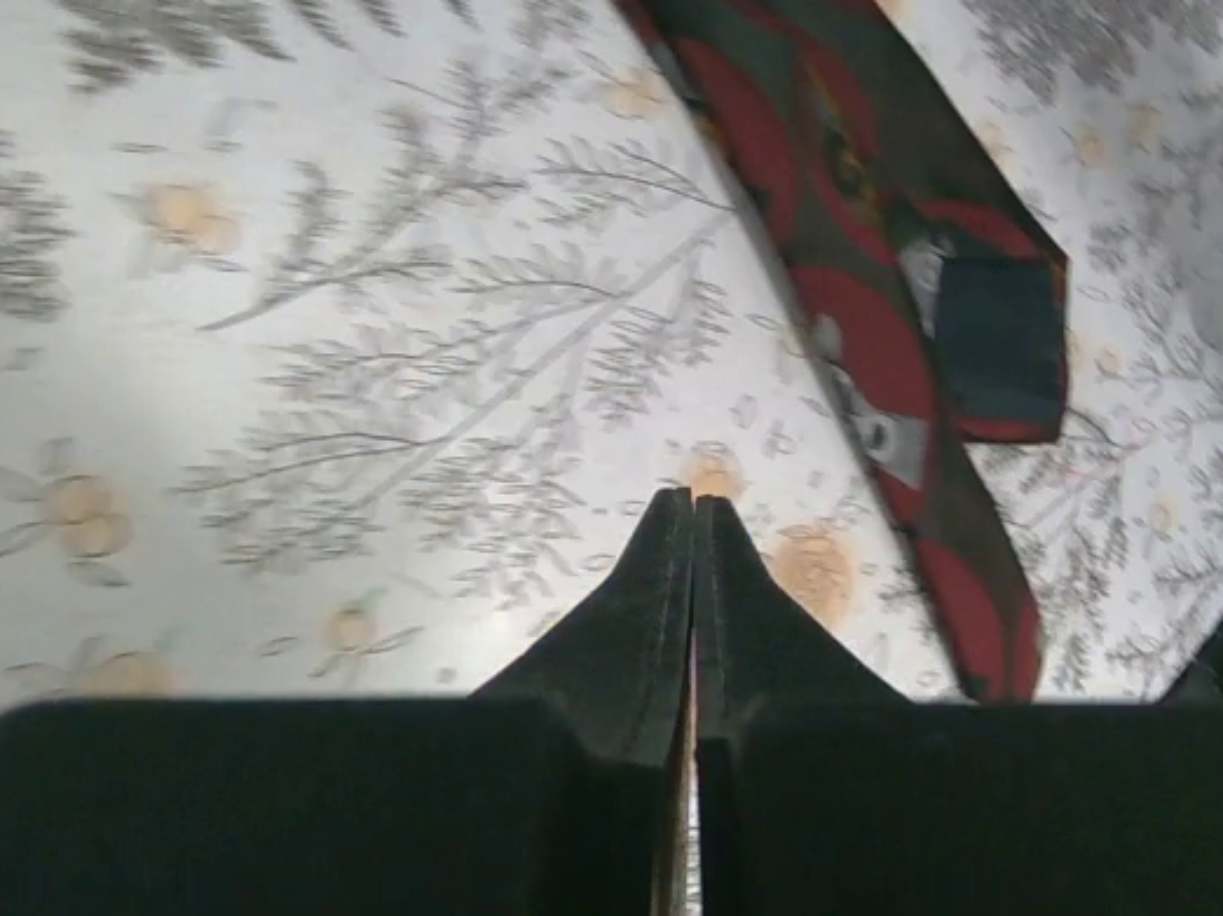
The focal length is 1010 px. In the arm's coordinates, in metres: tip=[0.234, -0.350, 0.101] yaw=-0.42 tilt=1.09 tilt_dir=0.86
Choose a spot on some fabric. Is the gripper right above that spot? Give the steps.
Fabric: at (251, 312)
Spot straight below the gripper: (509, 519)
Error right in the picture ≈ -0.056 m
Error up in the picture ≈ 0.042 m
Picture right, in the arm's axes = (cos(yaw), sin(yaw)) = (cos(-0.42), sin(-0.42)) = (0.913, -0.408)
Picture up, in the arm's axes = (-sin(yaw), cos(yaw)) = (0.408, 0.913)
Move = error right × picture right + error up × picture up = -0.056 × (0.913, -0.408) + 0.042 × (0.408, 0.913) = (-0.034, 0.061) m
New position = tip + move = (0.234, -0.350) + (-0.034, 0.061) = (0.200, -0.289) m
Distance to move = √((-0.034)² + 0.061²) = 0.070 m
Lined up (within 0.02 m)? 0.070 ≥ 0.02, so no
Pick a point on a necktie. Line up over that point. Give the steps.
Necktie: at (926, 270)
Spot straight below the gripper: (509, 519)
Error right in the picture ≈ 0.116 m
Error up in the picture ≈ 0.069 m
Picture right, in the arm's axes = (cos(yaw), sin(yaw)) = (cos(-0.42), sin(-0.42)) = (0.913, -0.408)
Picture up, in the arm's axes = (-sin(yaw), cos(yaw)) = (0.408, 0.913)
Move = error right × picture right + error up × picture up = 0.116 × (0.913, -0.408) + 0.069 × (0.408, 0.913) = (0.134, 0.016) m
New position = tip + move = (0.234, -0.350) + (0.134, 0.016) = (0.368, -0.334) m
Distance to move = √(0.134² + 0.016²) = 0.135 m
Lined up before moving (within 0.02 m)? 0.135 ≥ 0.02, so no
